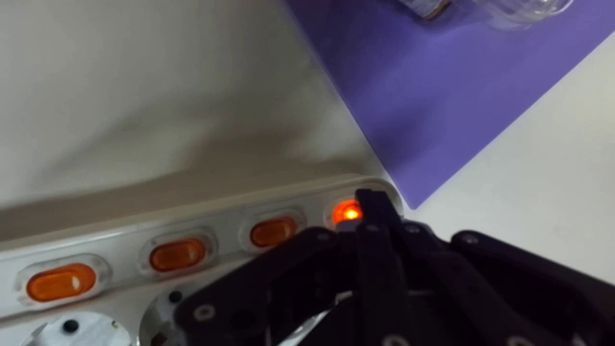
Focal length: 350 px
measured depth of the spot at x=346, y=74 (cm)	20.5
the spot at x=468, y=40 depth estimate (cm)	23.3
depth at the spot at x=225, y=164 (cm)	18.4
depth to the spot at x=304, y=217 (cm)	16.5
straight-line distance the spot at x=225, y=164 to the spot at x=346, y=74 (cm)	8.7
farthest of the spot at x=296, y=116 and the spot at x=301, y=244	spot at x=296, y=116
